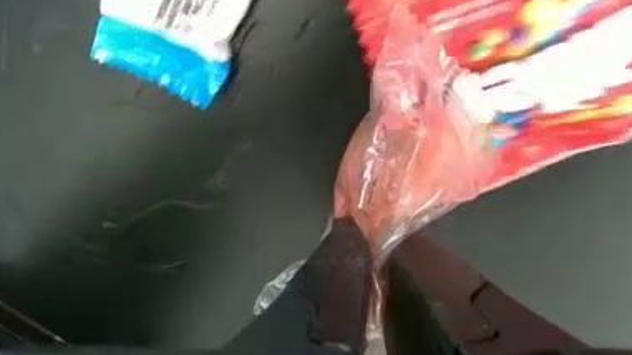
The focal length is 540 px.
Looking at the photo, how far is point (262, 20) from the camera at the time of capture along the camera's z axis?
12.5 centimetres

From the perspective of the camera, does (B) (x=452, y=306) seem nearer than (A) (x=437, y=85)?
Yes

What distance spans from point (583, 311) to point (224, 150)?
105mm

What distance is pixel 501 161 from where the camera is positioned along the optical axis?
11.6 cm

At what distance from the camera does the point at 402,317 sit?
0.260ft

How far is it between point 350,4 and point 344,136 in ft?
0.109

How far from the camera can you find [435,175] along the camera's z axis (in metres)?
0.114

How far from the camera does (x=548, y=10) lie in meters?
0.106

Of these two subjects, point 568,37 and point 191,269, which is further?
point 191,269

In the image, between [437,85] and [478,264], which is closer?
[437,85]

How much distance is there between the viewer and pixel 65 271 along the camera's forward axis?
15.2cm

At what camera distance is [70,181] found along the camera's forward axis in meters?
0.143

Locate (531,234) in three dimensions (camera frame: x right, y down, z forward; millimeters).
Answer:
(56, 15, 142)

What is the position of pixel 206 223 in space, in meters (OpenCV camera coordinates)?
(-0.030, 0.012, 0.145)

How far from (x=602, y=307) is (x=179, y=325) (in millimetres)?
117

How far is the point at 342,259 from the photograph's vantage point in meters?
0.083

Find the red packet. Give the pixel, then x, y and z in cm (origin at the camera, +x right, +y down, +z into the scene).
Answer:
(559, 27), at (4.8, -3.0, 10.7)

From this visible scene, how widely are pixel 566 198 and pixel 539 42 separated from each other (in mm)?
48
